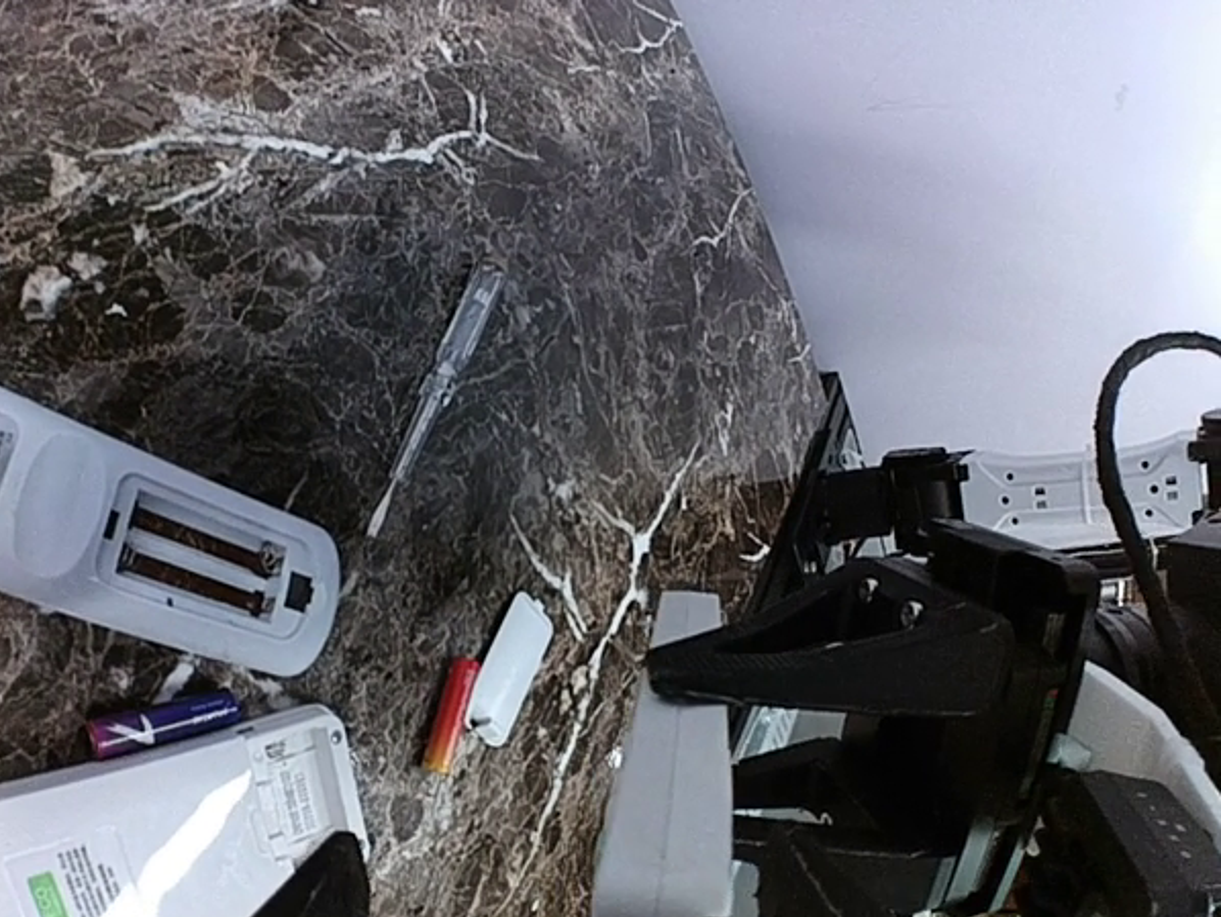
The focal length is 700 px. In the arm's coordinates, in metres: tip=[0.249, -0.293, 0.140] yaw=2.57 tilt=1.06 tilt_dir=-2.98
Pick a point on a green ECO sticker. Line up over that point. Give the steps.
Green ECO sticker: at (43, 887)
Spot straight below the gripper: (567, 864)
Offset right in the image ~ -0.052 m
Offset up in the image ~ -0.029 m
Image right, in the arm's axes = (cos(yaw), sin(yaw)) = (cos(2.57), sin(2.57)) = (-0.841, 0.541)
Image up, in the arm's axes = (-sin(yaw), cos(yaw)) = (-0.541, -0.841)
Move = offset right * image right + offset up * image up = -0.052 * (-0.841, 0.541) + (-0.029) * (-0.541, -0.841) = (0.059, -0.004) m
Goal = tip + move = (0.249, -0.293) + (0.059, -0.004) = (0.308, -0.297) m
Distance to move = sqrt(0.059**2 + (-0.004)**2) = 0.059 m
Lined up already (within 0.02 m)? 0.059 >= 0.02, so no
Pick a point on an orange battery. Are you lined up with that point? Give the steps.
Orange battery: at (452, 719)
Spot straight below the gripper: (567, 864)
Offset right in the image ~ 0.090 m, ignoring height (the point only appears left of the landing spot because of the viewpoint)
Offset up in the image ~ 0.006 m
Image right, in the arm's axes = (cos(yaw), sin(yaw)) = (cos(2.57), sin(2.57)) = (-0.841, 0.541)
Image up, in the arm's axes = (-sin(yaw), cos(yaw)) = (-0.541, -0.841)
Move = offset right * image right + offset up * image up = 0.090 * (-0.841, 0.541) + 0.006 * (-0.541, -0.841) = (-0.079, 0.044) m
Goal = tip + move = (0.249, -0.293) + (-0.079, 0.044) = (0.170, -0.249) m
Distance to move = sqrt((-0.079)**2 + 0.044**2) = 0.090 m
Lined up (within 0.02 m)? 0.090 >= 0.02, so no
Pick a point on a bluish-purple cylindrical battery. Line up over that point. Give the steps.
Bluish-purple cylindrical battery: at (166, 724)
Spot straight below the gripper: (567, 864)
Offset right in the image ~ -0.014 m
Offset up in the image ~ 0.010 m
Image right, in the arm's axes = (cos(yaw), sin(yaw)) = (cos(2.57), sin(2.57)) = (-0.841, 0.541)
Image up, in the arm's axes = (-sin(yaw), cos(yaw)) = (-0.541, -0.841)
Move = offset right * image right + offset up * image up = -0.014 * (-0.841, 0.541) + 0.010 * (-0.541, -0.841) = (0.006, -0.016) m
Goal = tip + move = (0.249, -0.293) + (0.006, -0.016) = (0.255, -0.309) m
Distance to move = sqrt(0.006**2 + (-0.016)**2) = 0.017 m
Lined up already (within 0.02 m)? 0.017 < 0.02, so yes
